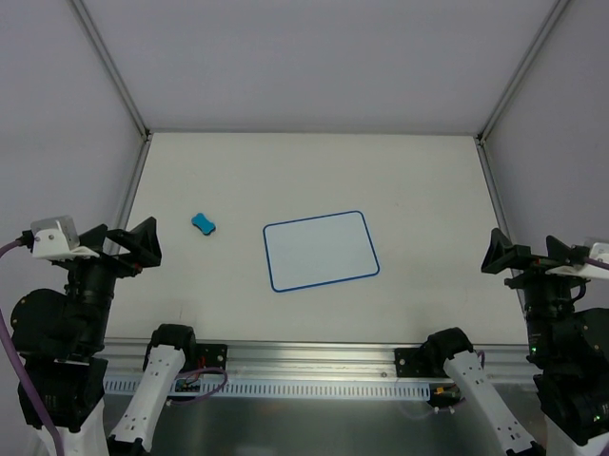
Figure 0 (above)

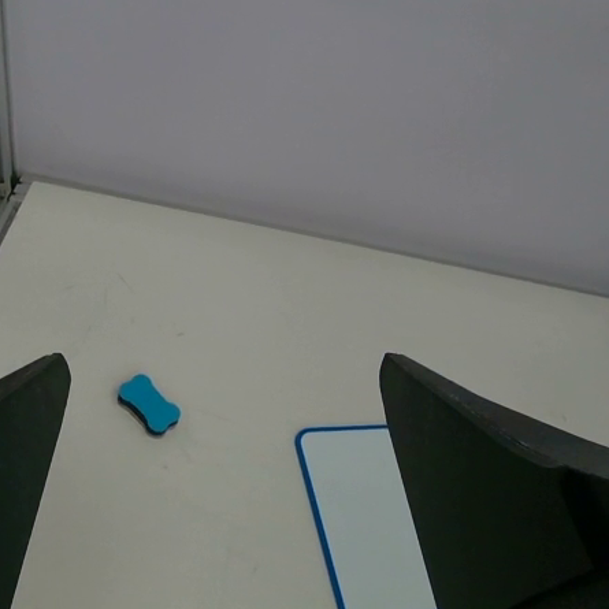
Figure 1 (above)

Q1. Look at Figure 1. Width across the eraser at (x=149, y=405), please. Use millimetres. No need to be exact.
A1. 39 mm

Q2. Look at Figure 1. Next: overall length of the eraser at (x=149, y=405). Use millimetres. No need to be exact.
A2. 75 mm

